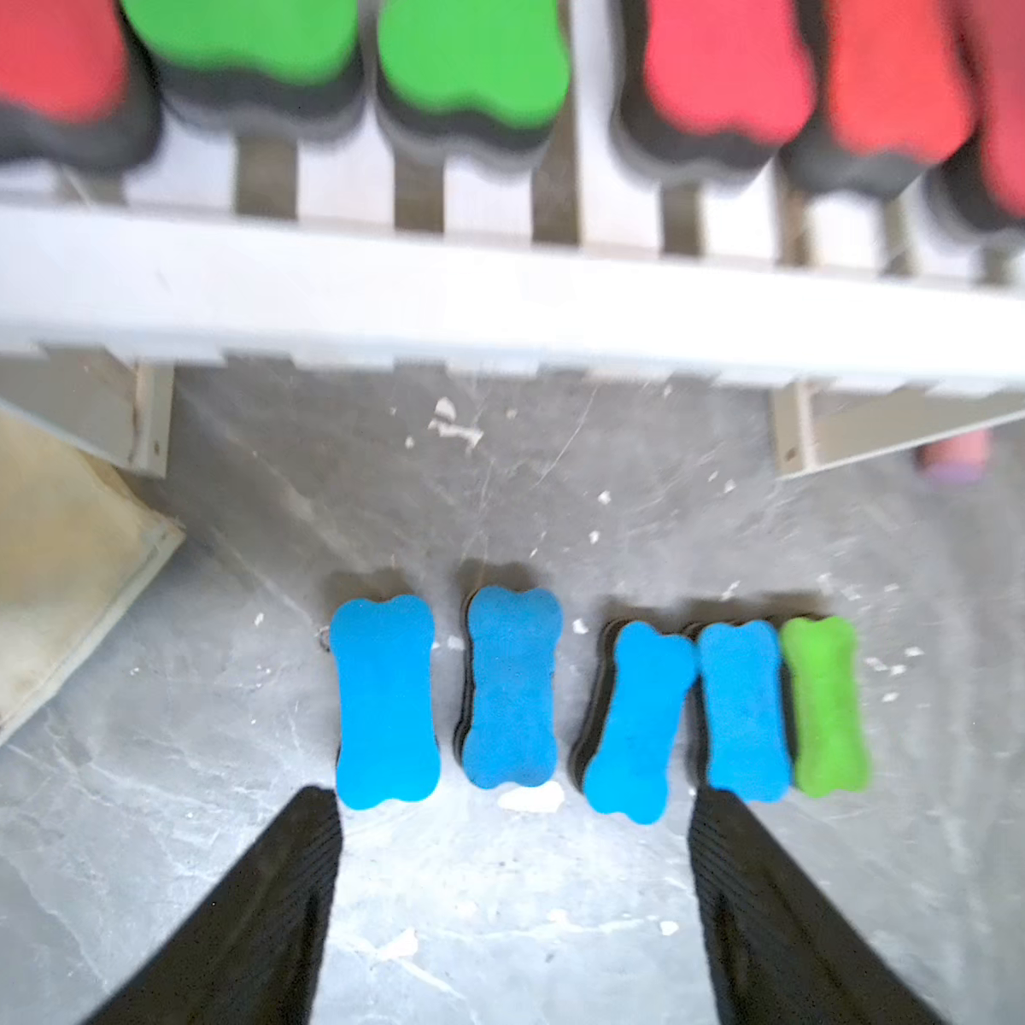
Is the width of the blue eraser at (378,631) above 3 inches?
no
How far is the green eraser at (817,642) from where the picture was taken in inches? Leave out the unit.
10.0
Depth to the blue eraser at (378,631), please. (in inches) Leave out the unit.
8.6
